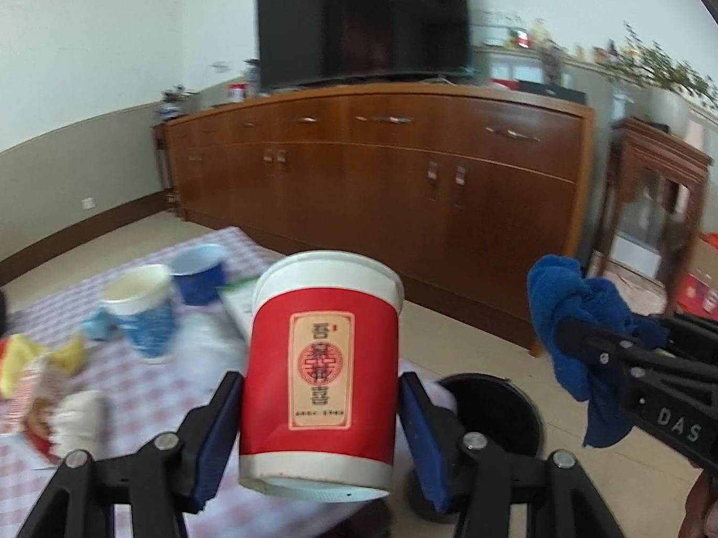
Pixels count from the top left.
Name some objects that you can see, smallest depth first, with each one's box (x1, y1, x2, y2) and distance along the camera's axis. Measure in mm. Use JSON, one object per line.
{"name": "white cloth", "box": [50, 390, 107, 459], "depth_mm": 195}
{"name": "blue and white paper cup", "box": [102, 264, 176, 363], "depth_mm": 258}
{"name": "blue bowl", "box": [169, 244, 227, 306], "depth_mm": 360}
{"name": "black trash bin", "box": [407, 373, 545, 523], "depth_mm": 536}
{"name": "wooden cabinet", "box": [165, 83, 593, 345], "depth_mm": 847}

